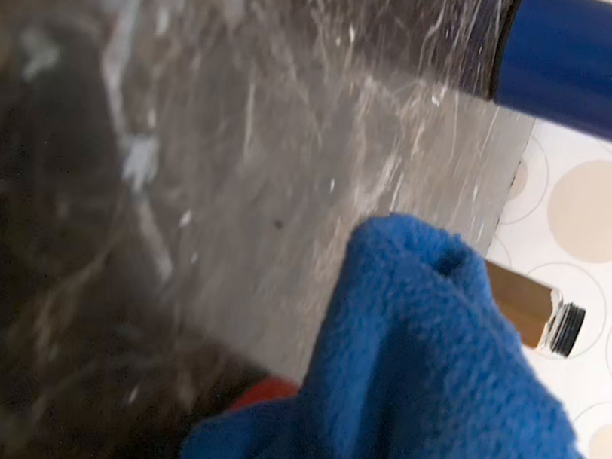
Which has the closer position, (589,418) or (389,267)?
(389,267)

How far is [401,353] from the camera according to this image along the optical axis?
7.8 centimetres

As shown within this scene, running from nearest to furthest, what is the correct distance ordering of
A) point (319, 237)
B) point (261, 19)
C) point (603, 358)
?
point (261, 19) → point (319, 237) → point (603, 358)

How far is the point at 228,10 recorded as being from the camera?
0.098 meters

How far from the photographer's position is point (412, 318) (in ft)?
0.255

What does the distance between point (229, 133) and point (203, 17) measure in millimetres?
22

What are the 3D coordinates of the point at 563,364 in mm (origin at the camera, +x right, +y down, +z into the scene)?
(292, 142, 518)

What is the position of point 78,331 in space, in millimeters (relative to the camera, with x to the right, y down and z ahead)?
(-36, 16, 94)

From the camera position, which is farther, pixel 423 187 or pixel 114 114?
pixel 423 187

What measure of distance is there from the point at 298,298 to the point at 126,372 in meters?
0.064

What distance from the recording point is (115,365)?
0.105 metres

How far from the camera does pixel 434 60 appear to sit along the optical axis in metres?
0.193

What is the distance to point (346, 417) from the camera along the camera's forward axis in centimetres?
8.1

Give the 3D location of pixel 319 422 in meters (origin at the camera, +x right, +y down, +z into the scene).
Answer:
(0.003, 0.030, 0.083)

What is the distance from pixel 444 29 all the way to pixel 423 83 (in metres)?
0.020

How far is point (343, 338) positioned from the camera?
0.083 metres

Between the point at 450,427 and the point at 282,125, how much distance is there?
78 millimetres

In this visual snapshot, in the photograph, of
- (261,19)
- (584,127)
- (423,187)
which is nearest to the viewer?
(261,19)

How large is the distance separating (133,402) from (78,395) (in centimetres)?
1.5

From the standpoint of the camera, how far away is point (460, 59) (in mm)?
219

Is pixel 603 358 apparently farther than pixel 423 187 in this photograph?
Yes

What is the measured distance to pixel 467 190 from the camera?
0.323 meters

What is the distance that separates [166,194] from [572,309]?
0.372 metres
